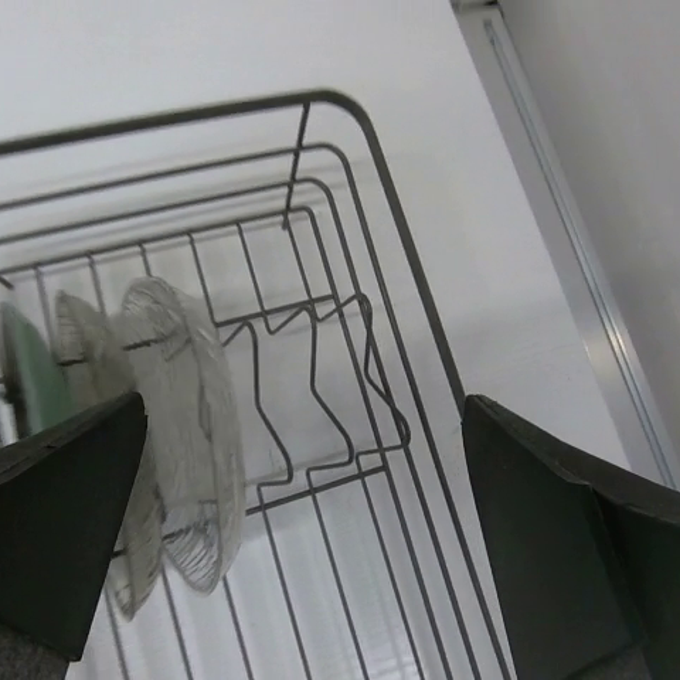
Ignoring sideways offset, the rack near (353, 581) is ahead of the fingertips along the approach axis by 21 millimeters.
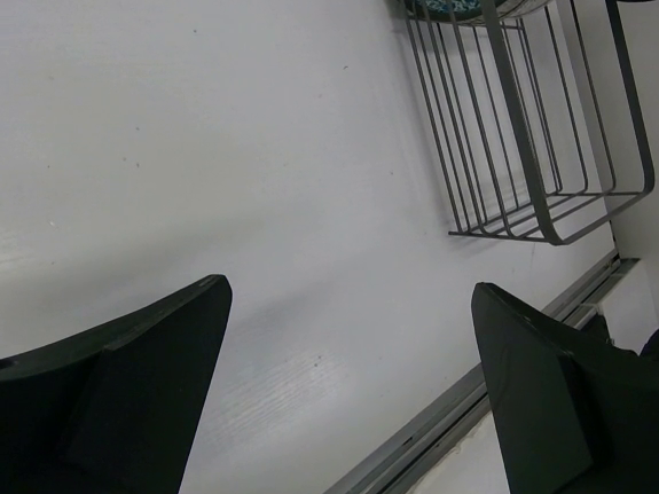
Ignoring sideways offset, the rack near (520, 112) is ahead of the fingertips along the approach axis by 185 millimeters.
